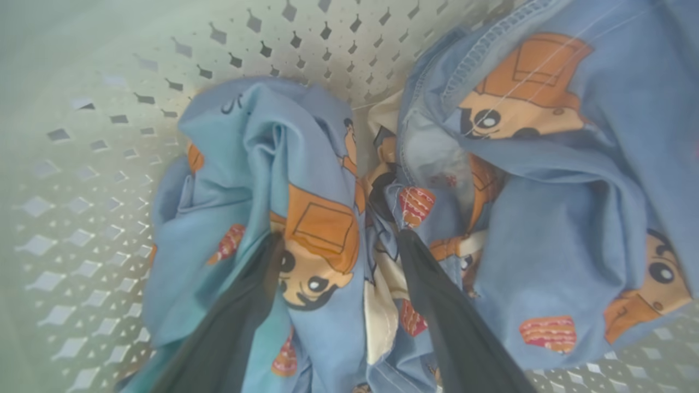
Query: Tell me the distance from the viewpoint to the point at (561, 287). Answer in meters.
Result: 0.11 m
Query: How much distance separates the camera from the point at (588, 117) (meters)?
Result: 0.11 m
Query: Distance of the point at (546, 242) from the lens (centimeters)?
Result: 11 cm
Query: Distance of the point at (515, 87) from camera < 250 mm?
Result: yes
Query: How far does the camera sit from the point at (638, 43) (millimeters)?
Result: 89 mm
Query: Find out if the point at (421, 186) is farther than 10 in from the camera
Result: no
